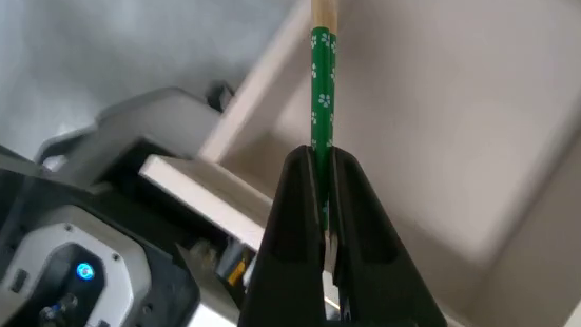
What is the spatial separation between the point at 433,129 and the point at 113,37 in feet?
2.678

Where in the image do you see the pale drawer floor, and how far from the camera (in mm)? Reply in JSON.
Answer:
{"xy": [487, 104], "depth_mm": 437}

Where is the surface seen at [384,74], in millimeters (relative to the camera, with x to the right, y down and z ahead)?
(122, -116, 450)

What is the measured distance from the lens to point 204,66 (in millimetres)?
860

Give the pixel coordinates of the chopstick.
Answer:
(322, 62)

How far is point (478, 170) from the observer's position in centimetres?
43.2

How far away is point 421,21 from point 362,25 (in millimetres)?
75

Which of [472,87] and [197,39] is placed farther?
[197,39]

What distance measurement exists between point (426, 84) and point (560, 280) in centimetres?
25.9

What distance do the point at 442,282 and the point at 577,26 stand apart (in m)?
0.359

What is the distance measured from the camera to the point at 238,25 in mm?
852

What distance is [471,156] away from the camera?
0.434m

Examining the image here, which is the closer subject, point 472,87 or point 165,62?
point 472,87

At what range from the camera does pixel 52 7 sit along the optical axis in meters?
0.893

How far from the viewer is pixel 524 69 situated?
42.8cm

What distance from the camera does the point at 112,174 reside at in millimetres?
631

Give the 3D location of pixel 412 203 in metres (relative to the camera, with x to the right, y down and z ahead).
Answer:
(0.153, 0.049, 0.431)

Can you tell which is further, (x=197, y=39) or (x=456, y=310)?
(x=197, y=39)

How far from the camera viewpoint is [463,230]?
42.5cm
